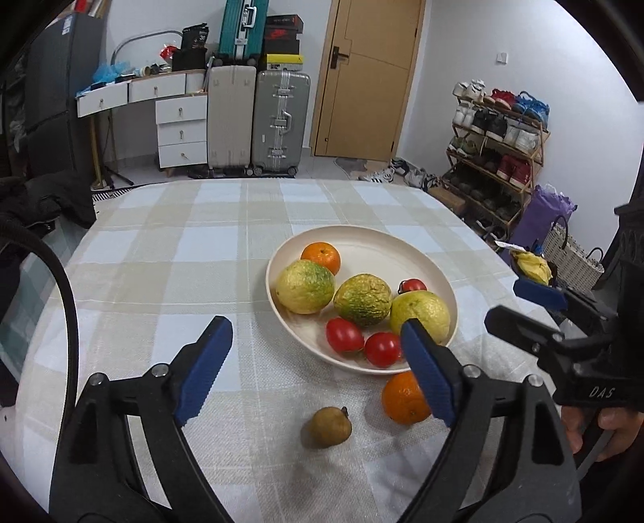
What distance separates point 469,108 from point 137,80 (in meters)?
2.583

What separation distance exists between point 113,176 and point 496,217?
339.1 centimetres

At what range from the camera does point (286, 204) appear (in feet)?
1.532

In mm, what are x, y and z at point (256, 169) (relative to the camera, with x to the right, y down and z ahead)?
(-511, -705, 1997)

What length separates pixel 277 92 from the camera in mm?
1612

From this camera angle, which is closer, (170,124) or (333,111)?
(170,124)

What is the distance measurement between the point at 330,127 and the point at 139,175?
6.639 feet

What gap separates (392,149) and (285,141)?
5.025 feet

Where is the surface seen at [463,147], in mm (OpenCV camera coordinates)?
(1186, -836, 1594)

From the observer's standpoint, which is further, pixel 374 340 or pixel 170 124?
pixel 170 124

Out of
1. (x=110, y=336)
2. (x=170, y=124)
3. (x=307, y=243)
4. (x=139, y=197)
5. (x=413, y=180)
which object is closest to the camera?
(x=110, y=336)

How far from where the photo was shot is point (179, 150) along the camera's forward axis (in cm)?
170.8

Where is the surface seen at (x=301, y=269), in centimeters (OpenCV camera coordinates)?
(-1.4, 1.7, 24.4)

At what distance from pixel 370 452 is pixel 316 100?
2.691 metres

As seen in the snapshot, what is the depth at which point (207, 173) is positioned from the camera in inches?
74.73

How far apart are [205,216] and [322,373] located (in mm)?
325

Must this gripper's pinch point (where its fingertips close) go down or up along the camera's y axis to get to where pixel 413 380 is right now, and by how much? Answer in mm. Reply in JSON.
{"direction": "down", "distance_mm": 70}

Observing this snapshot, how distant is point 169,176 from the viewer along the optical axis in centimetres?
179.9

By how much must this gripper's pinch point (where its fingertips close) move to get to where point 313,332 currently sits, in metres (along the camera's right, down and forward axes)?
(-0.002, 0.048, 0.115)

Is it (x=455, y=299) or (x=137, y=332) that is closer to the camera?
(x=137, y=332)

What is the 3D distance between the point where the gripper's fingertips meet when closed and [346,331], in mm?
104

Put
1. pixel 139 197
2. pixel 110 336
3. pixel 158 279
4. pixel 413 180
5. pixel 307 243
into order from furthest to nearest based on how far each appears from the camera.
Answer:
pixel 413 180
pixel 139 197
pixel 307 243
pixel 158 279
pixel 110 336

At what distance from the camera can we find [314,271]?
0.244 m

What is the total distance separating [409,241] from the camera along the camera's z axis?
0.426 m

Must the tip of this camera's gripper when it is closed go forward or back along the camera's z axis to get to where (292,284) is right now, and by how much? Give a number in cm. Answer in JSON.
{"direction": "forward", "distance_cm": 10.7}

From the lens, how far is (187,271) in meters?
0.292

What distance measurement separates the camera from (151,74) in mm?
1273
